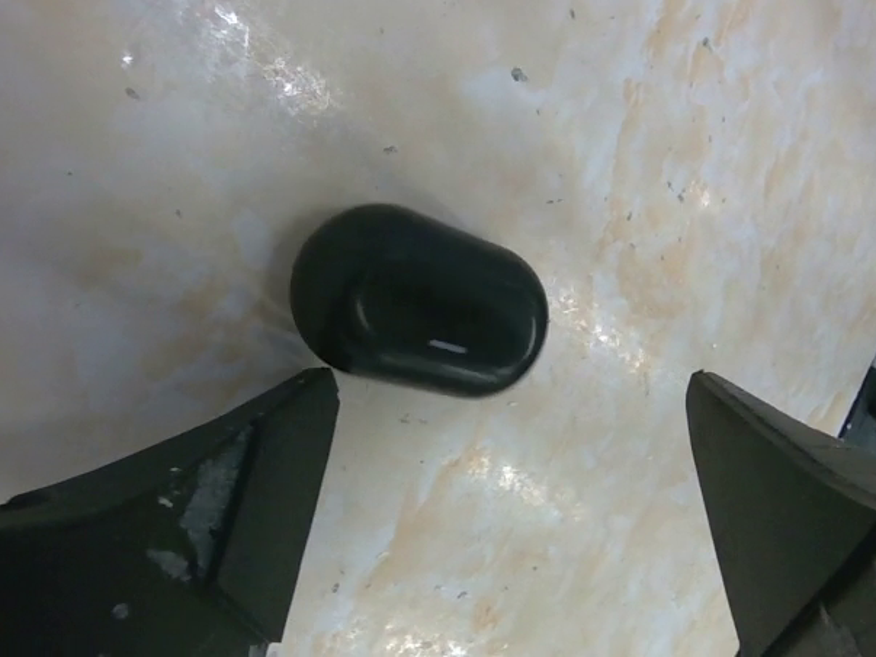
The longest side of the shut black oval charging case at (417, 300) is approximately 6cm.
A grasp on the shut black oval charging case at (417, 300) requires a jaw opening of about 4cm.
